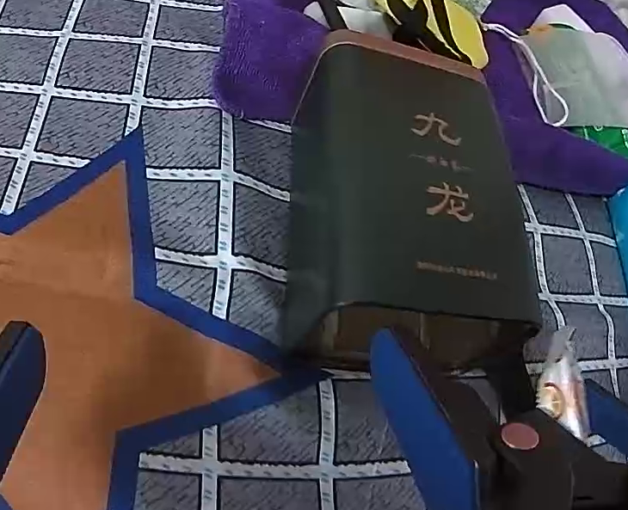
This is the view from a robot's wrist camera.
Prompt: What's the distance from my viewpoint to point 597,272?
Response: About 28.1cm.

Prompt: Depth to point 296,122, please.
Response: About 22.9cm.

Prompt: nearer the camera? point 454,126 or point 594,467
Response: Point 594,467.

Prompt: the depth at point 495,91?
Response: About 31.4cm.

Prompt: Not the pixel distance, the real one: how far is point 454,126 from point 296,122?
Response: About 7.2cm.

